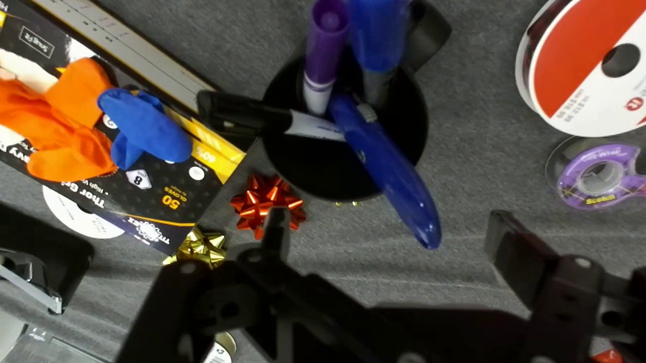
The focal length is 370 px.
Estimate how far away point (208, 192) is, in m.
0.271
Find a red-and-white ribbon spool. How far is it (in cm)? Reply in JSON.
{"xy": [580, 75], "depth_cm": 22.4}
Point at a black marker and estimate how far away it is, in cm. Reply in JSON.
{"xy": [247, 113], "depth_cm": 15.1}
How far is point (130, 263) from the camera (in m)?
0.407
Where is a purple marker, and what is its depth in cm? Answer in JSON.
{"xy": [325, 50], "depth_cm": 12.7}
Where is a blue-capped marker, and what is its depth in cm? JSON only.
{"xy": [378, 35], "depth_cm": 11.1}
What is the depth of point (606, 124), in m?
0.237
